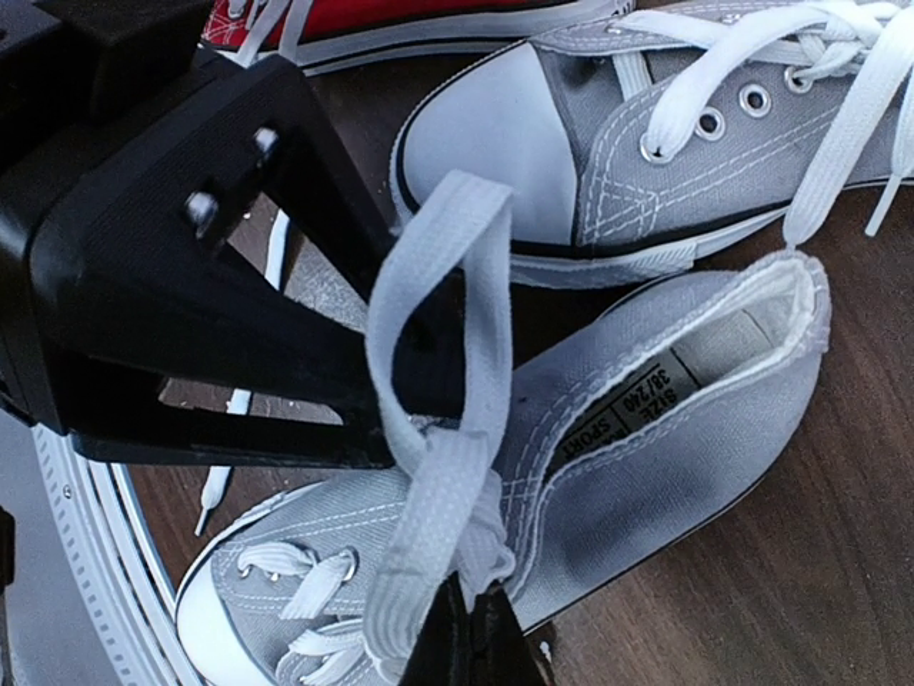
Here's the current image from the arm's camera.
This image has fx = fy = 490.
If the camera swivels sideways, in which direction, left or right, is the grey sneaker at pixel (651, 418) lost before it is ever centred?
Left

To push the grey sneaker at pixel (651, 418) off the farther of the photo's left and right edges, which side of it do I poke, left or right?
Right

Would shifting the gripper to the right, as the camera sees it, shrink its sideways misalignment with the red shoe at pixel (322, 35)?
No

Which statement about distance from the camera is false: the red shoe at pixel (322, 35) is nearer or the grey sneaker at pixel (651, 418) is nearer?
The red shoe is nearer

